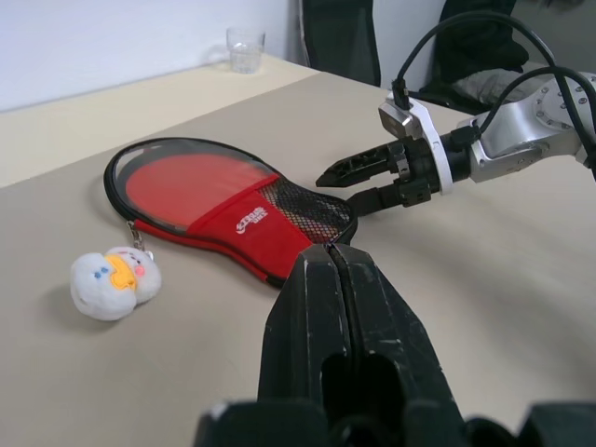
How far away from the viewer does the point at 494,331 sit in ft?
0.977

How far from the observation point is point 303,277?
0.075 meters

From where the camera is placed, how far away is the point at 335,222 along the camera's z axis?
0.360 meters

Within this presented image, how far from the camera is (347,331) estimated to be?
6.4cm

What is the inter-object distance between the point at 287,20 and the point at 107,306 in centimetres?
89.6

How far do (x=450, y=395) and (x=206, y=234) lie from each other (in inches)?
11.34

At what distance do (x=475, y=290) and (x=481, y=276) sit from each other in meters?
0.023

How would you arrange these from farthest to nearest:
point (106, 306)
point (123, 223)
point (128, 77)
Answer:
point (128, 77)
point (123, 223)
point (106, 306)

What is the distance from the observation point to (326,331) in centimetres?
6.3

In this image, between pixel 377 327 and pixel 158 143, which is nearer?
pixel 377 327

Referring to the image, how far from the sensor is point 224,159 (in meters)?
0.444

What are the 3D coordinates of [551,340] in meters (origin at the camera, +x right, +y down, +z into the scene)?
(0.208, 0.094, 0.298)

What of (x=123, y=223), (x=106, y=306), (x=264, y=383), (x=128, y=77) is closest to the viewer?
(x=264, y=383)

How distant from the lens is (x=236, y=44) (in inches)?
30.31

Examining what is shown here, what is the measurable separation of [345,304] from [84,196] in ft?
1.270

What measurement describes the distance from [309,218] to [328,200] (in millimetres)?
36

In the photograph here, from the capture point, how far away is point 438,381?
0.202 ft

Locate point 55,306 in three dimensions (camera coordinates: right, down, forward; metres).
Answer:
(-0.181, 0.061, 0.272)

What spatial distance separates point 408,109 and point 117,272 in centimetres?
27.4

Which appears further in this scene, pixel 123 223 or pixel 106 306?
pixel 123 223

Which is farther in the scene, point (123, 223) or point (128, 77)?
point (128, 77)

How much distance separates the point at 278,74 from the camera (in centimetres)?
78.2

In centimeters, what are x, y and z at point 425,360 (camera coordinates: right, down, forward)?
(2.2, 2.3, 6.2)
